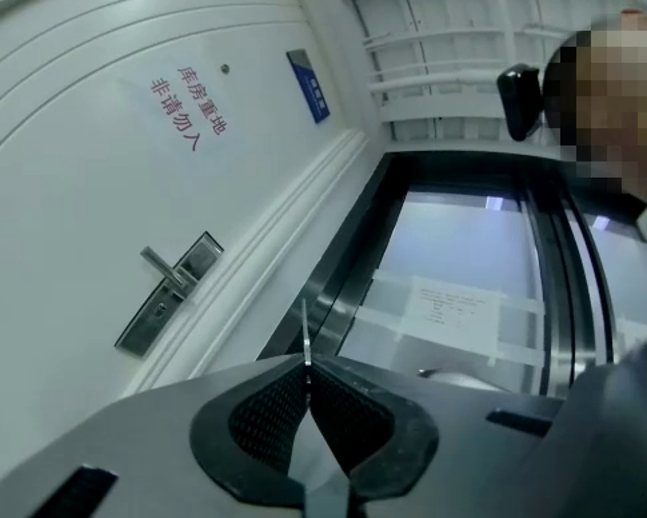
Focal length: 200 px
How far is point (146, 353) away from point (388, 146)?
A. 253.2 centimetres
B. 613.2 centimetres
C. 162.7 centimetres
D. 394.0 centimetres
C
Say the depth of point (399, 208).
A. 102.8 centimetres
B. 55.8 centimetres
A
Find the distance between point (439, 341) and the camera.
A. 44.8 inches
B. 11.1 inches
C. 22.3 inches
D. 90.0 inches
C
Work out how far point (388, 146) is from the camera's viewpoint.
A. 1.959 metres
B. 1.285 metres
B
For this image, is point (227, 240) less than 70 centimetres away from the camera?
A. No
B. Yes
B
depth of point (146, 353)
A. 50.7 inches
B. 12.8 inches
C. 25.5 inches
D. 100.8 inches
B
